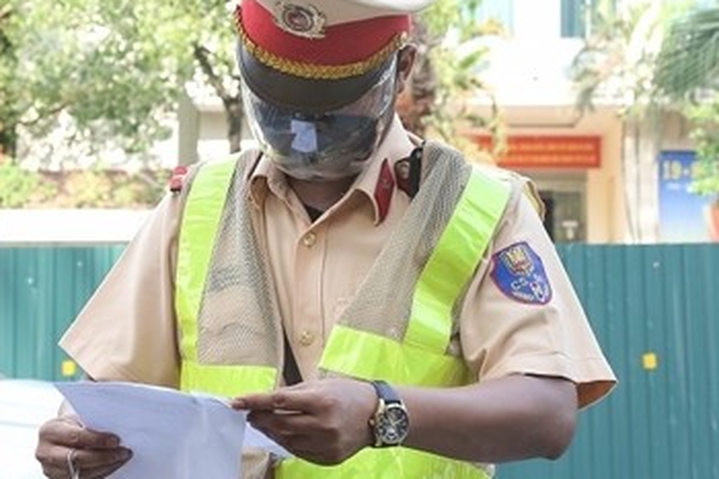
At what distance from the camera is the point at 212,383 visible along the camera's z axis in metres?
2.74

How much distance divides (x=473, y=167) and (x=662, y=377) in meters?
8.47

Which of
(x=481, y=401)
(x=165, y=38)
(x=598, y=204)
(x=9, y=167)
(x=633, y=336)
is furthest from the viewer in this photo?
(x=598, y=204)

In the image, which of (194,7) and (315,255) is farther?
(194,7)

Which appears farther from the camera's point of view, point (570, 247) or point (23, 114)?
point (23, 114)

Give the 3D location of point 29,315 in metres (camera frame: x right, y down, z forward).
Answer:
(-2.19, 0.51, 11.68)

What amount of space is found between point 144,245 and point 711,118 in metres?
22.1

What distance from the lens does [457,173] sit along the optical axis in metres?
2.83

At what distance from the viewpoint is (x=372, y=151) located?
2.86 meters

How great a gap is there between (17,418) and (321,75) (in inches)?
172

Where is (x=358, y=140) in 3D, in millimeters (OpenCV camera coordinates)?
(-2, -157, 2821)

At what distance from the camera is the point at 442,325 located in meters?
2.73

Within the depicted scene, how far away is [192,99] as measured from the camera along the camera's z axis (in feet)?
80.7

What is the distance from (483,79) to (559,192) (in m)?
5.48

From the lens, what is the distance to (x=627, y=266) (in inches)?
440

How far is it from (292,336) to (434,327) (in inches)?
9.4

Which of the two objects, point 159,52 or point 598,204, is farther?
point 598,204

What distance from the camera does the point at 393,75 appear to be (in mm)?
2843

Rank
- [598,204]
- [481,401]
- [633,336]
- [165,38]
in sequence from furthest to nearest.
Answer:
[598,204]
[165,38]
[633,336]
[481,401]

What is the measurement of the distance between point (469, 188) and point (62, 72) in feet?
63.7

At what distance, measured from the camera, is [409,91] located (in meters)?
8.37

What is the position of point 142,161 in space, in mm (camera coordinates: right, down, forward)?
(-3034, -1092, 24659)

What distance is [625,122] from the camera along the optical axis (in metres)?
31.1
